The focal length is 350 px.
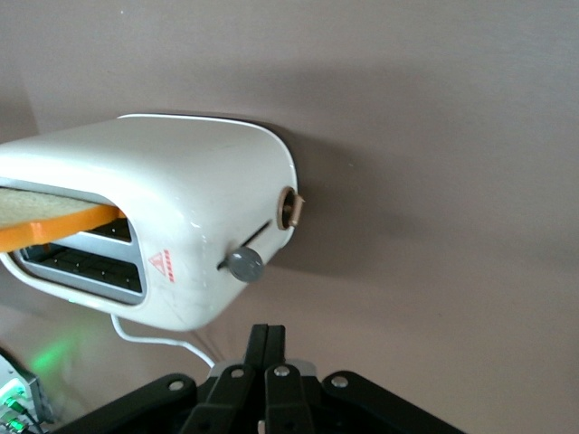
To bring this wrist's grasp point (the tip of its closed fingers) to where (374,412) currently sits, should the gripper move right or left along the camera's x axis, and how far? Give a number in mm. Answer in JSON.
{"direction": "right", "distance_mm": 31}

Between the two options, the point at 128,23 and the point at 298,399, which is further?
the point at 128,23

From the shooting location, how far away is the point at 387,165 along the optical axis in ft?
1.021

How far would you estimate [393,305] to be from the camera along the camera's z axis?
362 mm

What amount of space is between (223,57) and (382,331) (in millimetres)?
325

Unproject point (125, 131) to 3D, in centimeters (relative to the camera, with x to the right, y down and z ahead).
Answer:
(-14.3, -7.3, 29.4)

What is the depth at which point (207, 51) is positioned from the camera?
33.2 cm

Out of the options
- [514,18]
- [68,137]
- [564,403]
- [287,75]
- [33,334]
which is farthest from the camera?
[33,334]

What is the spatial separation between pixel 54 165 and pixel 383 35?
0.843 ft

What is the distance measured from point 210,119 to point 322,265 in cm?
19.0

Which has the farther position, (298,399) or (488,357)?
(488,357)

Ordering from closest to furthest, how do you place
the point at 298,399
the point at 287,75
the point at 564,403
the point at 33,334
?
1. the point at 298,399
2. the point at 287,75
3. the point at 564,403
4. the point at 33,334

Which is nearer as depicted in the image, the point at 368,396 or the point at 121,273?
the point at 368,396

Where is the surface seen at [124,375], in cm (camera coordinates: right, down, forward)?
(-30.6, 28.6, 62.5)

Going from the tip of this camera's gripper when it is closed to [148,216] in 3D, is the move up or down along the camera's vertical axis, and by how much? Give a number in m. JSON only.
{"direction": "up", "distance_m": 0.054}

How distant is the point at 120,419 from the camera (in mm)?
87

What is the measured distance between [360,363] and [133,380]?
0.437 m

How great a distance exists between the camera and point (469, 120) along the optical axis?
0.274m

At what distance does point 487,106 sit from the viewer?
26.6 cm

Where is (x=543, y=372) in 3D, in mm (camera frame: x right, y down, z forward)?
(238, 149, 330)

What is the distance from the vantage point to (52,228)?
194 millimetres

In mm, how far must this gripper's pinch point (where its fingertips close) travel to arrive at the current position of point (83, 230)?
138

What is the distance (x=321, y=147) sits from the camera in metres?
0.327

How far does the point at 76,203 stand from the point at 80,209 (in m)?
0.014

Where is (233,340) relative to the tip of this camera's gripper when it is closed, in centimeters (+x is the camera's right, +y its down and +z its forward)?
(-7.1, 11.4, 31.7)

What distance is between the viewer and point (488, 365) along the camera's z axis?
0.348 m

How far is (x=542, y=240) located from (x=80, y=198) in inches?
13.94
